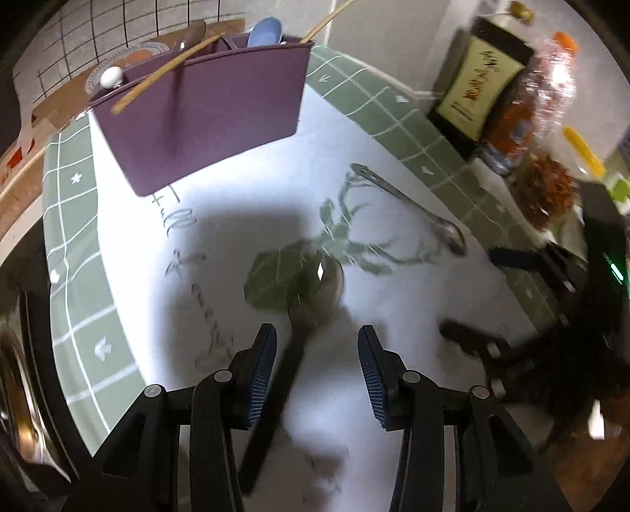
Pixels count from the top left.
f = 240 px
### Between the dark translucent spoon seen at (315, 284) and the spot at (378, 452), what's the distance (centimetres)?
Around 12.3 centimetres, point to point.

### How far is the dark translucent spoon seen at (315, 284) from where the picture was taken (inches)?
The depth is 6.4 inches.

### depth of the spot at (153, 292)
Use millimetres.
About 141 millimetres.

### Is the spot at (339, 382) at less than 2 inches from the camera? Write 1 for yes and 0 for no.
0

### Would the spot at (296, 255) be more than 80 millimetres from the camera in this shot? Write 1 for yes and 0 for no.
1

